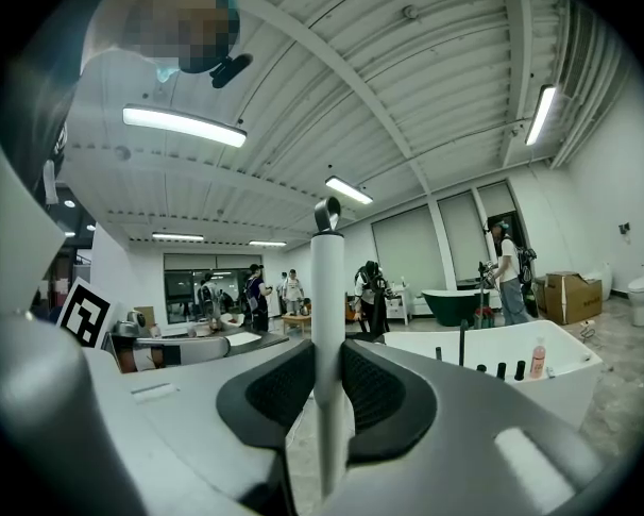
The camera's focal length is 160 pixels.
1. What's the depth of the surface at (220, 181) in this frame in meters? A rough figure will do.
In this image, the depth of the surface at (220, 181) is roughly 1.9 m.
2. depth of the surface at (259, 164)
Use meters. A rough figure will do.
The camera is separated from the surface at (259, 164) by 2.0 m.
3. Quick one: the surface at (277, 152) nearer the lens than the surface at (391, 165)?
Yes
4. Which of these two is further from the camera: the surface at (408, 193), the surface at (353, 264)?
Checking the surface at (408, 193) against the surface at (353, 264), the farther from the camera turns out to be the surface at (353, 264).
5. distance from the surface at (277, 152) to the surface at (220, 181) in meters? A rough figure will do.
The estimated distance from the surface at (220, 181) to the surface at (277, 152) is 0.9 m.
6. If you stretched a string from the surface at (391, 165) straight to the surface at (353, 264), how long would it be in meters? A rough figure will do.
The direct distance between the surface at (391, 165) and the surface at (353, 264) works out to 2.8 m.
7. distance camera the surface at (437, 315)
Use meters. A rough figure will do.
The surface at (437, 315) is at a depth of 2.4 m.
